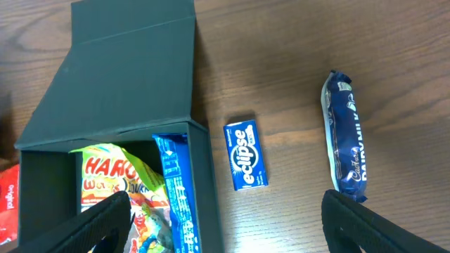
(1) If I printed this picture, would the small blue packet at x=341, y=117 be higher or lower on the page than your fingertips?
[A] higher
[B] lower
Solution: [A] higher
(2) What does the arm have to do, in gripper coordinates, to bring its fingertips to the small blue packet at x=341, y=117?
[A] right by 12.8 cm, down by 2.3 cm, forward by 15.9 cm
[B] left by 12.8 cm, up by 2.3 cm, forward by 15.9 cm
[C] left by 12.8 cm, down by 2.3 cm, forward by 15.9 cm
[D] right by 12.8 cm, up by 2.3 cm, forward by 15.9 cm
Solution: [A] right by 12.8 cm, down by 2.3 cm, forward by 15.9 cm
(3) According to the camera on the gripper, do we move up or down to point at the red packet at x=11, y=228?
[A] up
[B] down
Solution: [B] down
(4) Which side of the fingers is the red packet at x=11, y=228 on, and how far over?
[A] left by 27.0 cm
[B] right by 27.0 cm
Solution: [A] left by 27.0 cm
